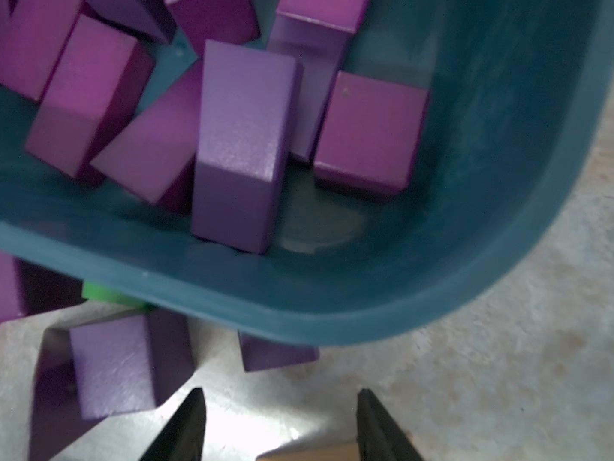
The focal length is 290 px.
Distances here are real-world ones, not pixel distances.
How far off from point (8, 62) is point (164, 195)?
95 mm

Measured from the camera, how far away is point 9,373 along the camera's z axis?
11.4 centimetres

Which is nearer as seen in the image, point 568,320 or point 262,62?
point 262,62

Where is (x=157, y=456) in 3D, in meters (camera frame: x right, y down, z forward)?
(-0.035, 0.049, 0.063)

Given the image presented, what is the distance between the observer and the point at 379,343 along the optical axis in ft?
0.36

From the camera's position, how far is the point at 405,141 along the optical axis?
9.0 centimetres

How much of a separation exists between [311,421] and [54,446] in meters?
0.09

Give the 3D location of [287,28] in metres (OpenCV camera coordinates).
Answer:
(-0.007, -0.064, 0.100)

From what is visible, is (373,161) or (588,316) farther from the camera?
(588,316)

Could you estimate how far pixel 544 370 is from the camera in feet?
0.36

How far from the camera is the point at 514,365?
0.362ft

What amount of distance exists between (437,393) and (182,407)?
0.09 m

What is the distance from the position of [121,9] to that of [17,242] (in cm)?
9.9

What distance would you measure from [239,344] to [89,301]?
0.07 metres

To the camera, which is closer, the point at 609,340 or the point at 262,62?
the point at 262,62

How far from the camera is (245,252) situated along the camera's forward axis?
0.320 feet

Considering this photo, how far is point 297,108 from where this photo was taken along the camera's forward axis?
0.10m

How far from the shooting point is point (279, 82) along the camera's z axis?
91mm

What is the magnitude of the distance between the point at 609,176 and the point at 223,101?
14.0cm

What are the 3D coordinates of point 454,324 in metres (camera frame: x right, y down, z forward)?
(0.055, 0.033, 0.112)

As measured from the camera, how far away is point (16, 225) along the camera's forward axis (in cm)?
6.0
